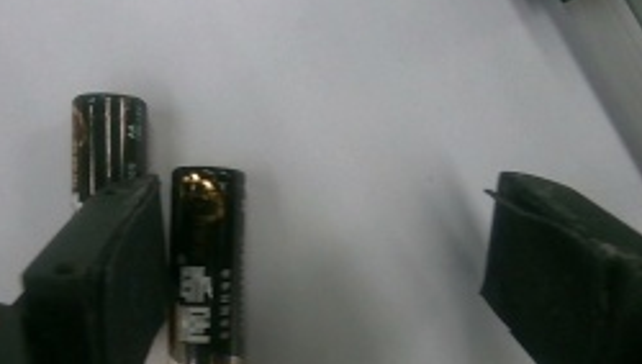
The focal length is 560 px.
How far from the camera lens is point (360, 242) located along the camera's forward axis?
0.372 feet

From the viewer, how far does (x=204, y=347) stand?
3.87 inches

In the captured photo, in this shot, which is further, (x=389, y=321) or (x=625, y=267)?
(x=389, y=321)

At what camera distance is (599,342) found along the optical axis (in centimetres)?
7.0

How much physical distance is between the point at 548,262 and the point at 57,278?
0.212 feet

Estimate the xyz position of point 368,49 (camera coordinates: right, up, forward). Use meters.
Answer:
(0.009, 0.027, 0.116)

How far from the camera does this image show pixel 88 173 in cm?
10.0

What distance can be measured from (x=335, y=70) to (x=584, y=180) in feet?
0.180

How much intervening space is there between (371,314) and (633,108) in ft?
0.220

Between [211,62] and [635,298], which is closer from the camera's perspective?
[635,298]

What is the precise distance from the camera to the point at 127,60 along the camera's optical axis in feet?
0.376

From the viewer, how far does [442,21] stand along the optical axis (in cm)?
11.7

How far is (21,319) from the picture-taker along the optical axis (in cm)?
6.4

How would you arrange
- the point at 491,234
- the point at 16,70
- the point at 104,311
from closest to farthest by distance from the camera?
the point at 104,311
the point at 491,234
the point at 16,70

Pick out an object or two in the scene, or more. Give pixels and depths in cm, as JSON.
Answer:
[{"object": "black-and-gold battery", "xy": [201, 301], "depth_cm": 9.9}]

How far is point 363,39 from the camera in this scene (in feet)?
0.382

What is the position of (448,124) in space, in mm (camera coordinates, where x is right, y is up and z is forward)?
(25, 11, 116)

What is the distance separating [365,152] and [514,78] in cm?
3.4
